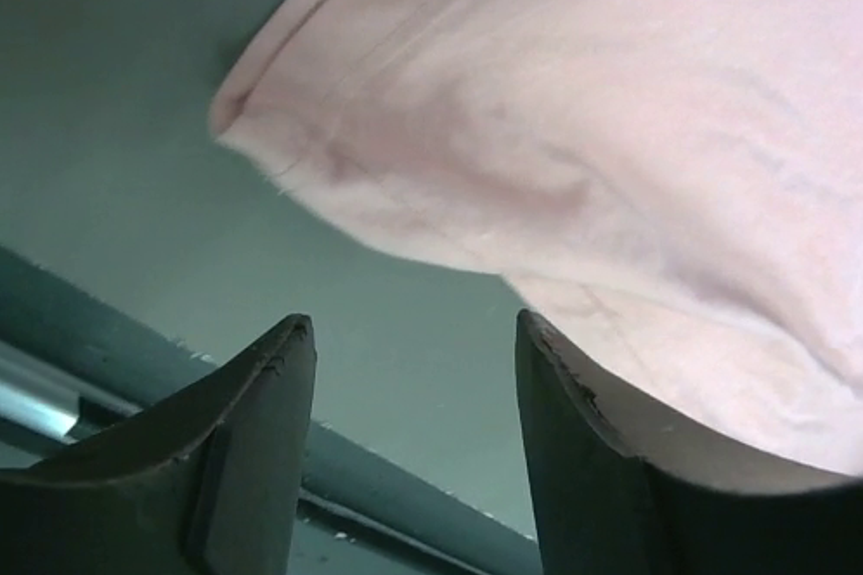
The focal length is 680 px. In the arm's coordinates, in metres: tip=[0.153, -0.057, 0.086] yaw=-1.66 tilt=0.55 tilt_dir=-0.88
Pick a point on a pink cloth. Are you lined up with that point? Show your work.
Pink cloth: at (624, 68)
Where the gripper would land: (314, 192)
Offset right in the picture ≈ 0.112 m
Offset up in the picture ≈ 0.028 m
Picture right, in the arm's axes = (cos(yaw), sin(yaw)) = (cos(-1.66), sin(-1.66)) = (-0.089, -0.996)
Picture up, in the arm's axes = (-sin(yaw), cos(yaw)) = (0.996, -0.089)
Move = offset right × picture right + offset up × picture up = 0.112 × (-0.089, -0.996) + 0.028 × (0.996, -0.089) = (0.018, -0.114) m
Target = tip + move = (0.153, -0.057) + (0.018, -0.114) = (0.171, -0.171) m
Distance to move = √(0.018² + (-0.114)²) = 0.115 m
Lined up (within 0.02 m)? 0.115 ≥ 0.02, so no
